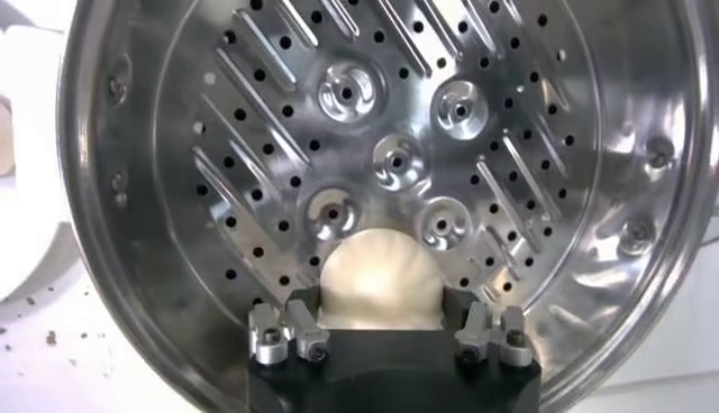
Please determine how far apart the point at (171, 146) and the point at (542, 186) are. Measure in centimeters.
Approximately 23.1 cm
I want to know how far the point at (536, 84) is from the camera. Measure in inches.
Approximately 9.2 in
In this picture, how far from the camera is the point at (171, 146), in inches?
Approximately 8.0 in
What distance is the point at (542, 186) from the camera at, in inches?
Approximately 9.8 in
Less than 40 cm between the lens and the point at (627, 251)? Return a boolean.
True
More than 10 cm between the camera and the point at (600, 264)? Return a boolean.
True
